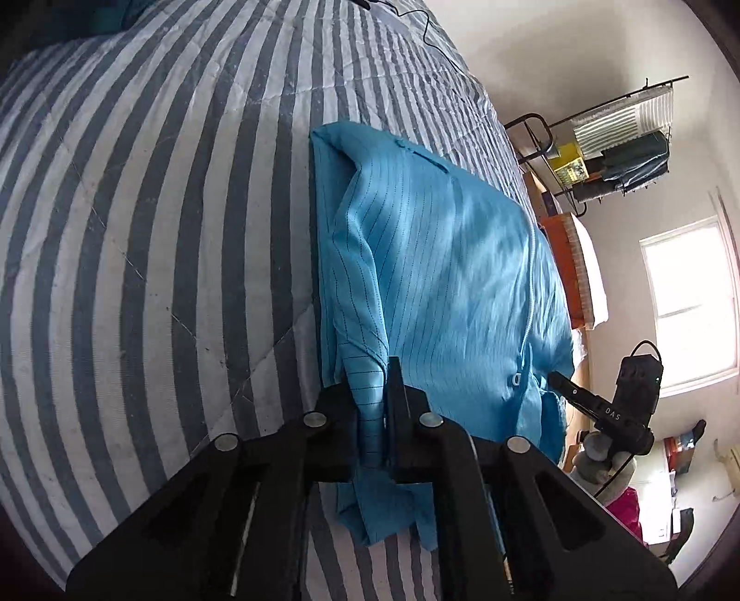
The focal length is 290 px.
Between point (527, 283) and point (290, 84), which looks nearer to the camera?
point (290, 84)

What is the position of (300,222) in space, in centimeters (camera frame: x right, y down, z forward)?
(-3.5, -3.8, 14.1)

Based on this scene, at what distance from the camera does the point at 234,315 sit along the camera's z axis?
0.110 meters

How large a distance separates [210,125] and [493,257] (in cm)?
19.6

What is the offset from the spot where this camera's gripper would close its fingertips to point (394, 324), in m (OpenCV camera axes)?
(0.012, -0.021, 0.009)

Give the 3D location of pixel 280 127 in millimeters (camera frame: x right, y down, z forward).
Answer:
(-54, -101, 144)

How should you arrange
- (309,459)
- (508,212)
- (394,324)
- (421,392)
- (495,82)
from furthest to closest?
(495,82) → (508,212) → (394,324) → (421,392) → (309,459)

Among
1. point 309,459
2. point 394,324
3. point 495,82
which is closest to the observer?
point 309,459

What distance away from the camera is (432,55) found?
0.409 meters

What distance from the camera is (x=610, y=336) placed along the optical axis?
2.617 metres

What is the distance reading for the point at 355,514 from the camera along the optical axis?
11.2 centimetres

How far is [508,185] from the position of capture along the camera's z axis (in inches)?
16.09

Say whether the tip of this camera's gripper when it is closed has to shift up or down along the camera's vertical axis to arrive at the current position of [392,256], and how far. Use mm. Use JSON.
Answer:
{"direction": "up", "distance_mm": 54}

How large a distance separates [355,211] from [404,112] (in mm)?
188

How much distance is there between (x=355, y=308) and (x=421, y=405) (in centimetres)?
4.5

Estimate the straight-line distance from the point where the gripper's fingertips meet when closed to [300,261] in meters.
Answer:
0.062

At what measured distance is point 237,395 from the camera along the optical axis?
0.338 feet

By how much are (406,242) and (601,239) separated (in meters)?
3.730

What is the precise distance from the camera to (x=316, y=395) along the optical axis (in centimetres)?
12.6

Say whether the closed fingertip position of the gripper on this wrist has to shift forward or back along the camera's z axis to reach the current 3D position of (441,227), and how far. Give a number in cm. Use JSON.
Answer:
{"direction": "forward", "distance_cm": 2.9}

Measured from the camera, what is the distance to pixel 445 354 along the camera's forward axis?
15.9 centimetres

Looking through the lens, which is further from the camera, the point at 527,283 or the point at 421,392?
the point at 527,283

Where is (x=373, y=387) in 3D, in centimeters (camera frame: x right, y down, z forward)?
(0.1, 3.1, 9.4)

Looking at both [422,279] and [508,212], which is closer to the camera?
[422,279]

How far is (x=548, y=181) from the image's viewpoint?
2392 mm

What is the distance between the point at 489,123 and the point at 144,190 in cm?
57.1

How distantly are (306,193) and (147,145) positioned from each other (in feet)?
0.302
